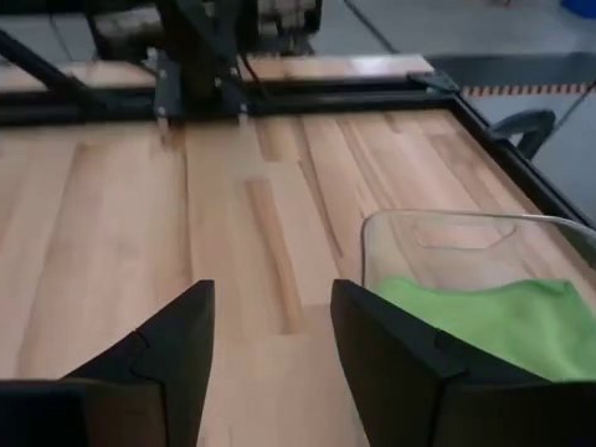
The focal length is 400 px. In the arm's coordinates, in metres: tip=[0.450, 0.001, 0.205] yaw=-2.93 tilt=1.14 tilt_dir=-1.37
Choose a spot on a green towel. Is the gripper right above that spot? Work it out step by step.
Green towel: pixel (527, 320)
Going straight down, the gripper lands: below the image
Error right in the image ≈ 0.190 m
Error up in the image ≈ 0.083 m
Image right, in the arm's axes = (cos(yaw), sin(yaw)) = (cos(-2.93), sin(-2.93)) = (-0.978, -0.210)
Image up, in the arm's axes = (-sin(yaw), cos(yaw)) = (0.210, -0.978)
Move = error right · image right + error up · image up = 0.190 · (-0.978, -0.210) + 0.083 · (0.210, -0.978) = (-0.168, -0.121) m
Target = tip + move = (0.450, 0.001) + (-0.168, -0.121) = (0.282, -0.120) m
Distance to move = √((-0.168)² + (-0.121)²) = 0.207 m
Lined up (within 0.02 m)? 0.207 ≥ 0.02, so no
